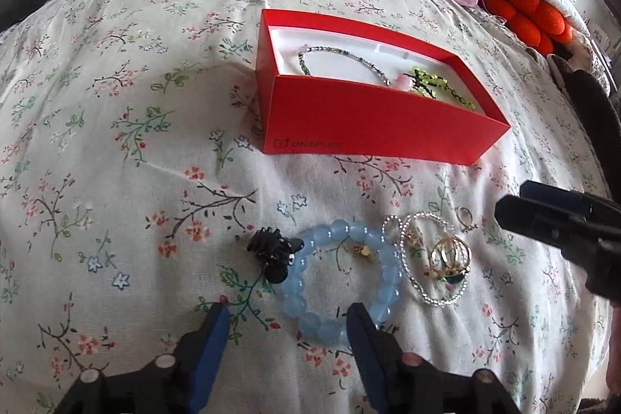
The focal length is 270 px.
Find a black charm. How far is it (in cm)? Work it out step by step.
Pixel: (274, 250)
Endpoints: (250, 241), (291, 264)
Apparent size = sqrt((291 - 250)^2 + (264 - 241)^2) = 47 px
Physical size ≈ 2.2 cm
Distance = focal length * physical size / apparent size = 270 * 2.2 / 47 = 12.6 cm
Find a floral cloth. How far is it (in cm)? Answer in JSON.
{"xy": [112, 185], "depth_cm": 13.1}
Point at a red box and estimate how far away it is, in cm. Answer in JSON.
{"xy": [308, 115], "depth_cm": 12.7}
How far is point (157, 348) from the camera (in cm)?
11.1
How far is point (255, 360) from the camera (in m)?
0.116
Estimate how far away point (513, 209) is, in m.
0.098
